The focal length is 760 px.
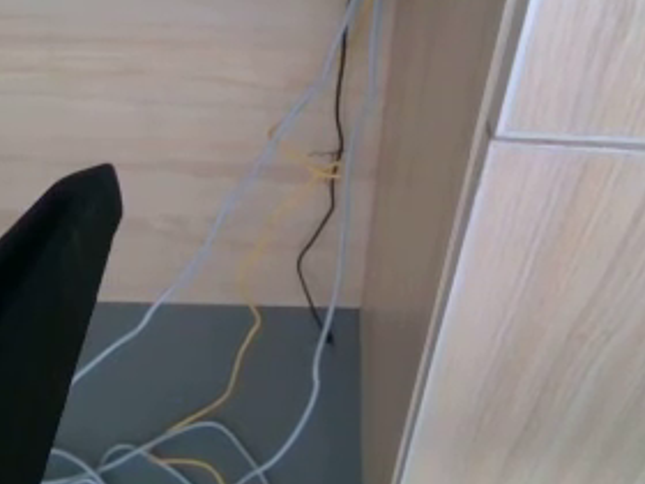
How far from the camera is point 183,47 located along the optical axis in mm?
927

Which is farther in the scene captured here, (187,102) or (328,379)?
(328,379)

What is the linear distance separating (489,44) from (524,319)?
7.85 inches

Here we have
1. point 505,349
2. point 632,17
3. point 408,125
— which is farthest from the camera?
point 408,125

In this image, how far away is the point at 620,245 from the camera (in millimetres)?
434

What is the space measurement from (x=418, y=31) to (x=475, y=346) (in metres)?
0.270

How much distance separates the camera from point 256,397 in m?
1.176

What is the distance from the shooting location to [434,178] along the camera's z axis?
0.518 m

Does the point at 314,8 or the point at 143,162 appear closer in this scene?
the point at 314,8

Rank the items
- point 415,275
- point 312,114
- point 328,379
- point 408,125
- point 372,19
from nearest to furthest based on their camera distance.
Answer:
point 415,275, point 408,125, point 372,19, point 312,114, point 328,379

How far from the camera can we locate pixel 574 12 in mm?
323

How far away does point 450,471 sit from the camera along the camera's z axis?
0.661 meters

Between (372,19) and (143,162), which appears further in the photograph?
(143,162)

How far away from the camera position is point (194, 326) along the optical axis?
4.094ft

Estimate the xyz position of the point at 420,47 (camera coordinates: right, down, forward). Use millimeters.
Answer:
(79, -154, 610)

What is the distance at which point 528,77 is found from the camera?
13.73 inches

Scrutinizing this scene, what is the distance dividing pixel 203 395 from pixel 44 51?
0.537 metres

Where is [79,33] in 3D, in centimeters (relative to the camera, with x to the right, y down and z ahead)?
(-28.3, -24.4, 92.1)

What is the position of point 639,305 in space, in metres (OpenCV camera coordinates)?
(0.198, 0.040, 0.476)

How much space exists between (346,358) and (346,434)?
12.3cm

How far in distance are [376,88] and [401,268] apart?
0.322 meters

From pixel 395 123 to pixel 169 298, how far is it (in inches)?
24.95

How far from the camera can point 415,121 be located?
62.9cm
